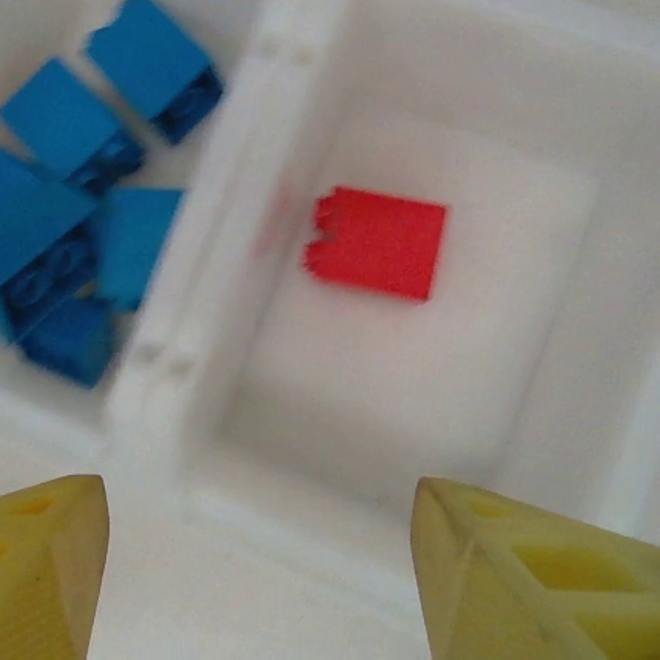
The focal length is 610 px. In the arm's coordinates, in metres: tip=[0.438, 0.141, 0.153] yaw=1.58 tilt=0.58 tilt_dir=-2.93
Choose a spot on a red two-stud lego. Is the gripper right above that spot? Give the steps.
Red two-stud lego: pixel (380, 239)
Going straight down, the gripper lands at: (306, 416)
Offset right in the picture ≈ 0.026 m
Offset up in the picture ≈ 0.061 m
Picture right, in the arm's axes = (cos(yaw), sin(yaw)) = (cos(1.58), sin(1.58)) = (-0.009, 1.000)
Picture up, in the arm's axes = (-sin(yaw), cos(yaw)) = (-1.000, -0.009)
Move = offset right · picture right + offset up · picture up = 0.026 · (-0.009, 1.000) + 0.061 · (-1.000, -0.009) = (-0.061, 0.025) m
New position = tip + move = (0.438, 0.141) + (-0.061, 0.025) = (0.377, 0.166) m
Length of the move = √((-0.061)² + 0.025²) = 0.066 m
Lined up (within 0.02 m)? 0.066 ≥ 0.02, so no
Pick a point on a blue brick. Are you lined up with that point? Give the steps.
Blue brick: pixel (139, 213)
Going straight down, the gripper lands at: (306, 416)
Offset right in the picture ≈ -0.055 m
Offset up in the picture ≈ 0.072 m
Picture right, in the arm's axes = (cos(yaw), sin(yaw)) = (cos(1.58), sin(1.58)) = (-0.009, 1.000)
Picture up, in the arm's axes = (-sin(yaw), cos(yaw)) = (-1.000, -0.009)
Move = offset right · picture right + offset up · picture up = -0.055 · (-0.009, 1.000) + 0.072 · (-1.000, -0.009) = (-0.072, -0.056) m
New position = tip + move = (0.438, 0.141) + (-0.072, -0.056) = (0.366, 0.085) m
Length of the move = √((-0.072)² + (-0.056)²) = 0.091 m
Lined up (within 0.02 m)? 0.091 ≥ 0.02, so no
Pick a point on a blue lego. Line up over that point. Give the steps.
Blue lego: pixel (150, 59)
Going straight down, the gripper lands at: (306, 416)
Offset right in the picture ≈ -0.053 m
Offset up in the picture ≈ 0.127 m
Picture right, in the arm's axes = (cos(yaw), sin(yaw)) = (cos(1.58), sin(1.58)) = (-0.009, 1.000)
Picture up, in the arm's axes = (-sin(yaw), cos(yaw)) = (-1.000, -0.009)
Move = offset right · picture right + offset up · picture up = -0.053 · (-0.009, 1.000) + 0.127 · (-1.000, -0.009) = (-0.127, -0.054) m
New position = tip + move = (0.438, 0.141) + (-0.127, -0.054) = (0.311, 0.087) m
Length of the move = √((-0.127)² + (-0.054)²) = 0.138 m
Lined up already (within 0.02 m)? 0.138 ≥ 0.02, so no
